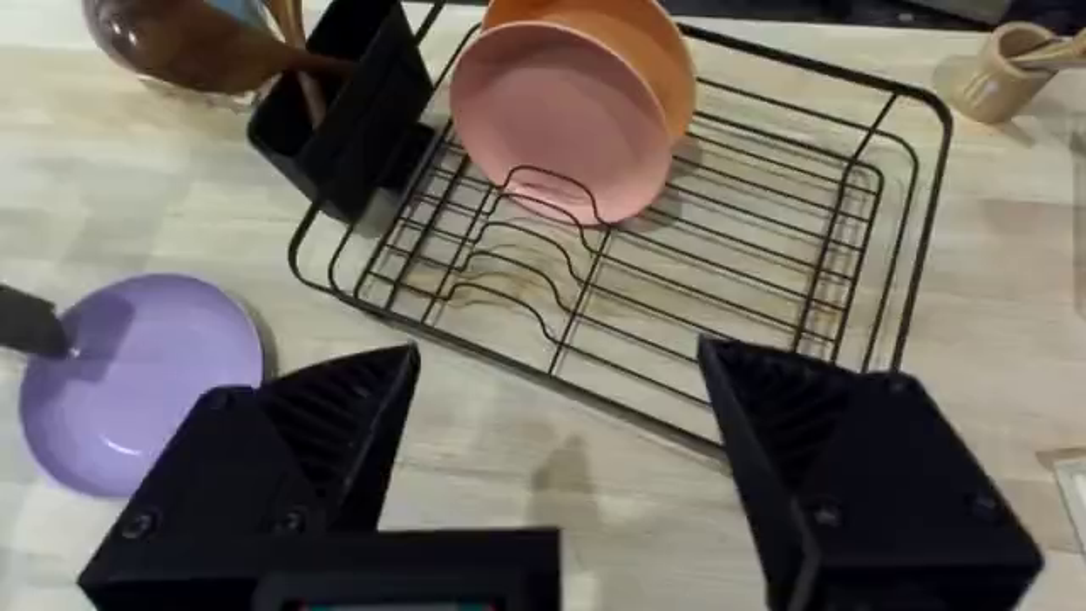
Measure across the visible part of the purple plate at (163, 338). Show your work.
True size ≈ 18.2 cm
Opposite edges: (36, 456), (223, 294)
Size in the image = √((223 - 36)² + (456 - 294)²) = 247 px
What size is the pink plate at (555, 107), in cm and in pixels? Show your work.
True size ≈ 17.3 cm
Opposite edges: (469, 49), (653, 198)
Size in the image = √((653 - 469)² + (198 - 49)²) = 237 px
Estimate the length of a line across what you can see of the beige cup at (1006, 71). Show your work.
True size ≈ 5.4 cm
Opposite edges: (982, 54), (1035, 92)
Size in the image = √((1035 - 982)² + (92 - 54)²) = 65 px
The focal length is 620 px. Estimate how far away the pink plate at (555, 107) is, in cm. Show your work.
Distance = focal length · true size / size in the image = 620 · 17.3 / 237 = 45.3 cm
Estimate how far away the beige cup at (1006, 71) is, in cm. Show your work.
Distance = focal length · true size / size in the image = 620 · 5.4 / 65 = 51.5 cm
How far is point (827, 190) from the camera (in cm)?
52.9
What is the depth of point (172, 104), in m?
0.605
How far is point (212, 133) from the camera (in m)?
0.589
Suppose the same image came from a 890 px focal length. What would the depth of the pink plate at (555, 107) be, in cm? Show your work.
Distance = focal length · true size / size in the image = 890 · 17.3 / 237 = 65.0 cm
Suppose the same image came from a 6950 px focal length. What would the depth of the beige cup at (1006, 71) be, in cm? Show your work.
Distance = focal length · true size / size in the image = 6950 · 5.4 / 65 = 577.4 cm
